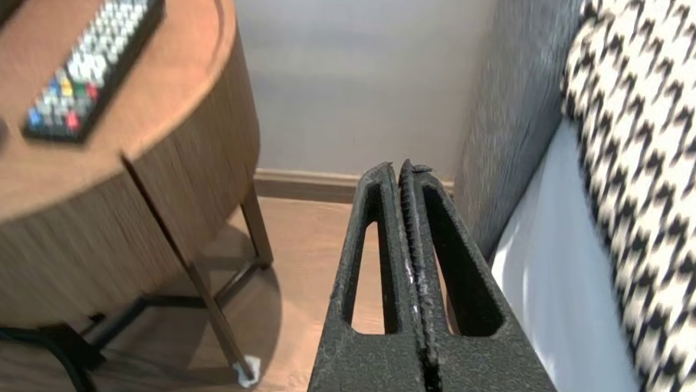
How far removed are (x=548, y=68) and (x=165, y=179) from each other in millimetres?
300

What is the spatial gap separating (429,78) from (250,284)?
0.499 m

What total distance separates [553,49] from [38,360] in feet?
2.894

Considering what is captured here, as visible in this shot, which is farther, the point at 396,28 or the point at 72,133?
the point at 396,28

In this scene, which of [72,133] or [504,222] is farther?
[504,222]

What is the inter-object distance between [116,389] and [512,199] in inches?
27.72

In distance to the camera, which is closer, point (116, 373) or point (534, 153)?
point (534, 153)

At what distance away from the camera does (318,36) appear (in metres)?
0.669

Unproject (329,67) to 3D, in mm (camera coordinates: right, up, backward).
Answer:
(-27, 182, -704)

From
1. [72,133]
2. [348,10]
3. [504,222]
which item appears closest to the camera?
[72,133]

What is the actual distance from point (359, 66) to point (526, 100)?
1.169 ft

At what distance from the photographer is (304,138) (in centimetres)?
81.8

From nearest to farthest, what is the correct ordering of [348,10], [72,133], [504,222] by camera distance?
[72,133]
[504,222]
[348,10]

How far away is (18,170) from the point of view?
35.8 centimetres

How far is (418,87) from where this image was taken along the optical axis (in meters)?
0.713

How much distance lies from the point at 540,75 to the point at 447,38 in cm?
30.9

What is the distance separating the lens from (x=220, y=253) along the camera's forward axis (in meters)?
0.966

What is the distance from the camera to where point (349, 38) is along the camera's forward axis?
66.5 cm

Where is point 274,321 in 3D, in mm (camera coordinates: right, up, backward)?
(-130, -221, -871)

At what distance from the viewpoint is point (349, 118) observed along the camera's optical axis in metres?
0.773

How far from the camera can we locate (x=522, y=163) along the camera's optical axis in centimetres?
41.5

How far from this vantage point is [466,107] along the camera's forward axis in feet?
2.381

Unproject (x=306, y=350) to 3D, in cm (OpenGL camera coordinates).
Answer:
(-7.1, -26.1, -83.2)
